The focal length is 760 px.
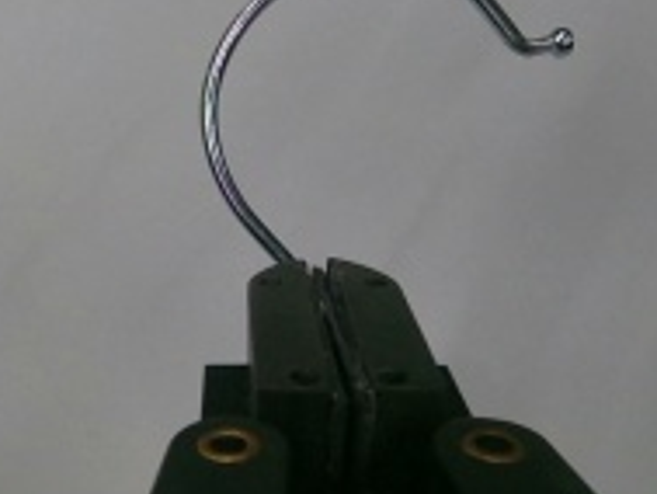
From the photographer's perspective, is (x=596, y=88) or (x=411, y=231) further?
(x=596, y=88)

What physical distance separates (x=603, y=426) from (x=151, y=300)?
11.7cm

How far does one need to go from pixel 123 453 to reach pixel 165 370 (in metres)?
0.024

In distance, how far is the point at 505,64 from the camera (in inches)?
9.84

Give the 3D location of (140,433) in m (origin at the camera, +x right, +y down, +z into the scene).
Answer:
(-0.047, 0.046, 0.181)

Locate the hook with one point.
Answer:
(210, 92)

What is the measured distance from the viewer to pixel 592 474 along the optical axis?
0.179 m

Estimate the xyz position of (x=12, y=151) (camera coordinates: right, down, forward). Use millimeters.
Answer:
(-100, -30, 229)

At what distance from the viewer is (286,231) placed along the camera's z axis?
214mm

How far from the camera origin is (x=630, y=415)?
0.187 m

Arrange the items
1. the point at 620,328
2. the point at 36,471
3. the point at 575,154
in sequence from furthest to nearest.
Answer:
the point at 575,154 > the point at 620,328 > the point at 36,471

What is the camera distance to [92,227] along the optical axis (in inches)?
8.43

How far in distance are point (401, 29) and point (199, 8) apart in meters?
0.070

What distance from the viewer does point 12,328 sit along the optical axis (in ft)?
0.643

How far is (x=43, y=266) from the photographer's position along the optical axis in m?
0.206

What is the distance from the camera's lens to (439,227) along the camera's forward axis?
216 mm

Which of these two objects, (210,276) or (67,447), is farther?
(210,276)

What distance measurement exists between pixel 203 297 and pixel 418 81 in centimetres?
10.0
